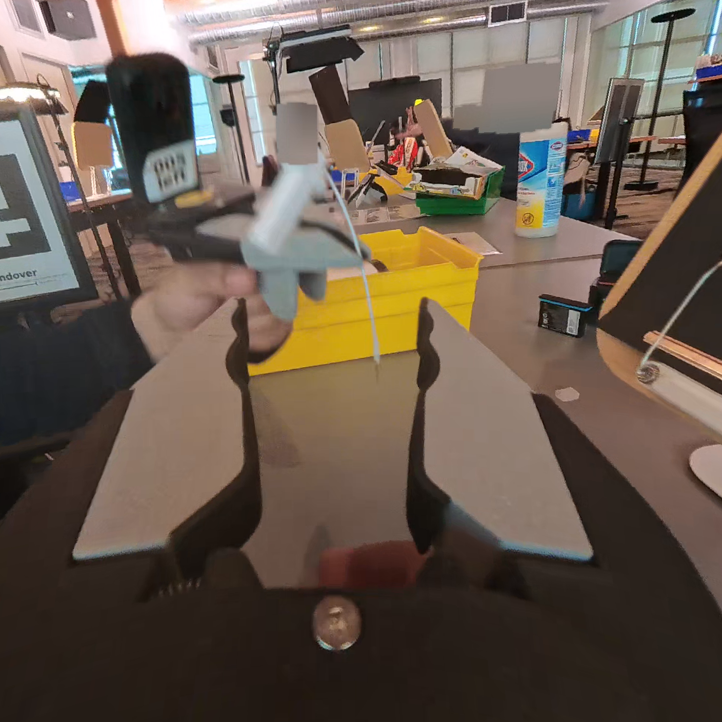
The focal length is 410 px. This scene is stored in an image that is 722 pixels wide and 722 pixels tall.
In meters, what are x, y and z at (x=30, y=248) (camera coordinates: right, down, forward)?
(-0.550, -0.188, 0.639)

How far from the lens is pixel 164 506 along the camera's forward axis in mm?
67

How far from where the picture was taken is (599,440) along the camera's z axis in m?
0.34

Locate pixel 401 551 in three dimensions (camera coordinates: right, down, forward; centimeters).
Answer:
(2.3, 11.5, 26.1)

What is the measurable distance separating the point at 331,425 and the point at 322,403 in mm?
39

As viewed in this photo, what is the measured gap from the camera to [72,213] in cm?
191.9

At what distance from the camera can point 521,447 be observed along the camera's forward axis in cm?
8.2

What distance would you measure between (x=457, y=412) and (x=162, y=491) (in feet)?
0.19

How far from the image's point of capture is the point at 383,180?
1.67m

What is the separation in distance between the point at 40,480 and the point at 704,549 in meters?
0.32

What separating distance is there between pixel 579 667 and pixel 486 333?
19.33 inches

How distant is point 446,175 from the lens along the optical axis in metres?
1.09

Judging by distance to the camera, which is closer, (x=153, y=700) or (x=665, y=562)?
(x=153, y=700)

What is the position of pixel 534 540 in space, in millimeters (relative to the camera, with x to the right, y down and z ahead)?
(26, 27, 67)

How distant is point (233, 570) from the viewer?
0.06 metres

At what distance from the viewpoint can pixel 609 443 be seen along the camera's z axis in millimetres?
332

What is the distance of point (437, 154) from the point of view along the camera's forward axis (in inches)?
61.12

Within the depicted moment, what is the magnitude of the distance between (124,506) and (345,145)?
207.6 centimetres
